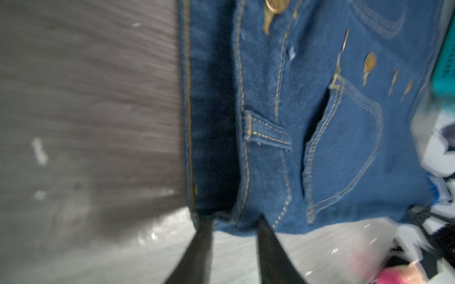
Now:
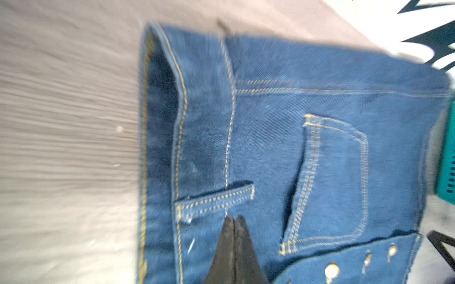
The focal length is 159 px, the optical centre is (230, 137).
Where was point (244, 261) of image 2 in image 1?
on the gripper
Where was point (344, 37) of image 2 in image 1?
out of view
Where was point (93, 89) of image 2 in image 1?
out of view
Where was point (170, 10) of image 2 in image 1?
out of view
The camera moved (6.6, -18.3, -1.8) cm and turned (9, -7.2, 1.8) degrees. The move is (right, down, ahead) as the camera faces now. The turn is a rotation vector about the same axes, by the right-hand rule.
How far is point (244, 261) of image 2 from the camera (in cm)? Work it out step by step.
Same point in image 1: it moves with the camera, so can't triangulate
Depth by eye ≈ 6.3 cm
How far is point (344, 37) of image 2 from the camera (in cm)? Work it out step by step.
Same point in image 1: out of view, so can't triangulate
Depth by eye ≈ 17.9 cm
